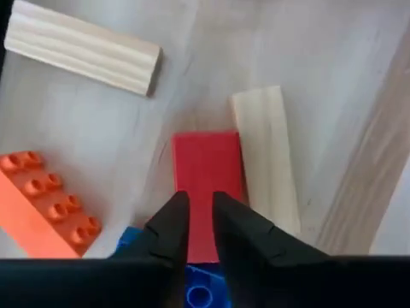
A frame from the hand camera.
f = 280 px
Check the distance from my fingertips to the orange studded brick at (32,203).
80 mm.
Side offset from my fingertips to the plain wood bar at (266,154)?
36 mm right.
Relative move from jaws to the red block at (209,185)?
5 mm right; 2 mm up; 14 mm forward.
